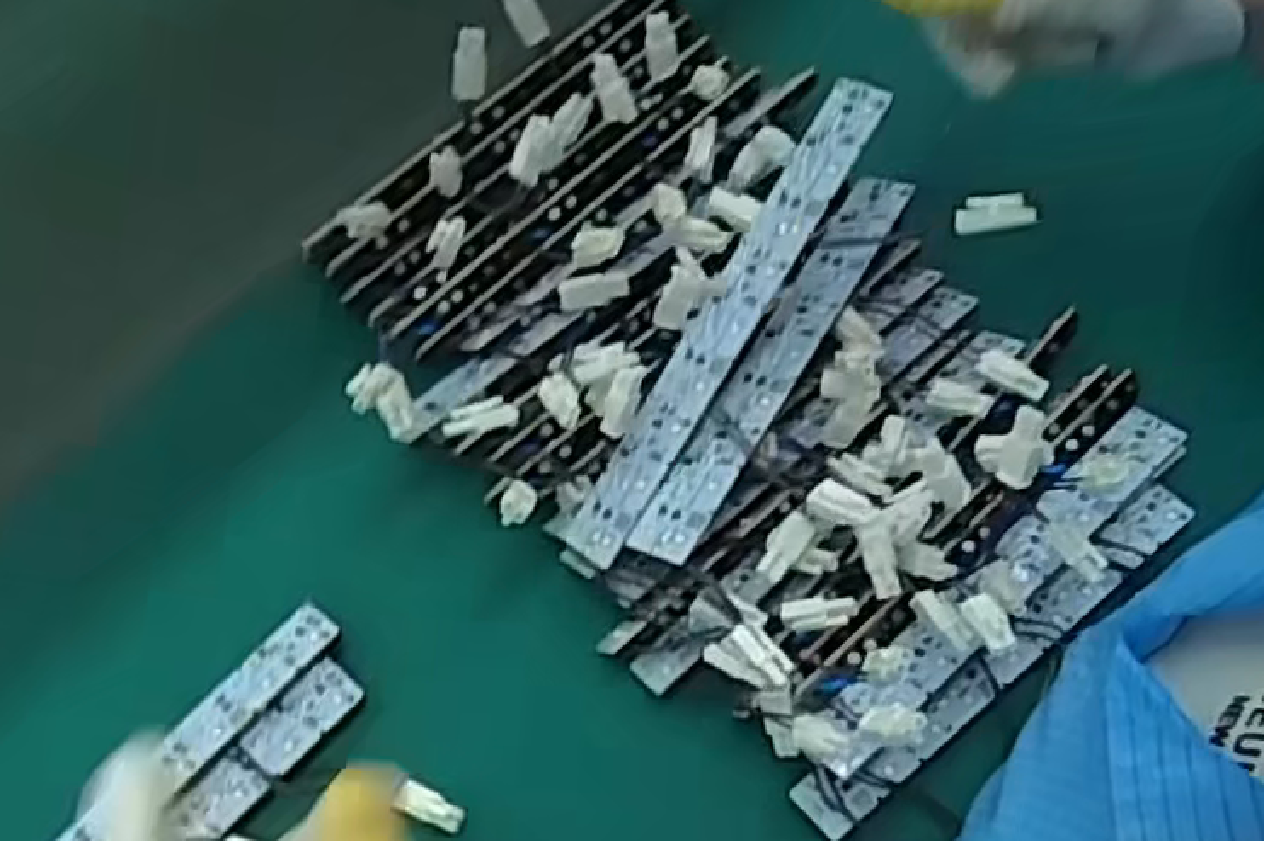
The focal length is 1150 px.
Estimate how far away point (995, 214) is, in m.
0.364
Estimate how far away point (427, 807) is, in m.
0.410
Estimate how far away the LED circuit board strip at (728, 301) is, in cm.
41.3
